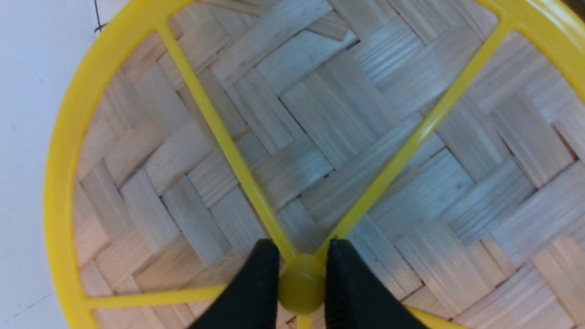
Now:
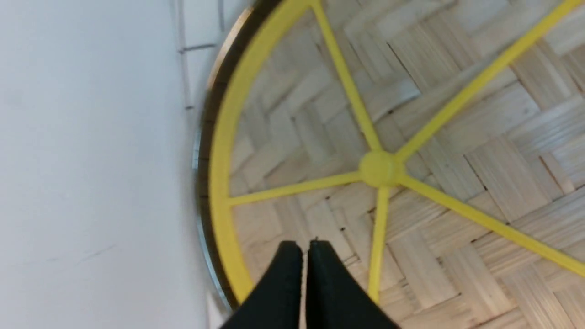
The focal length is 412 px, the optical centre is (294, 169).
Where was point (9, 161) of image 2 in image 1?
out of view
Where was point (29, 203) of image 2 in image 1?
out of view
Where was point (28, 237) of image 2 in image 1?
out of view
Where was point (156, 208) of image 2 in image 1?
hidden
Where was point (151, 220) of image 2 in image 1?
hidden
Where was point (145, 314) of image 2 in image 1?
out of view
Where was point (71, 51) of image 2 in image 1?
out of view
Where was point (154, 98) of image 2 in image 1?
hidden
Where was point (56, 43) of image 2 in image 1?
out of view
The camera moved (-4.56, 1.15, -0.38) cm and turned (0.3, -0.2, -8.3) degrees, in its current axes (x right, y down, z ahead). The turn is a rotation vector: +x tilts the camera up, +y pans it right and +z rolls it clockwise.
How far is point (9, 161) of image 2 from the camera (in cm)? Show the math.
In image 1: out of view, so can't triangulate
Depth by eye: about 21.7 cm
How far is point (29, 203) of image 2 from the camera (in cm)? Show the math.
In image 1: out of view, so can't triangulate
Depth by eye: about 22.6 cm
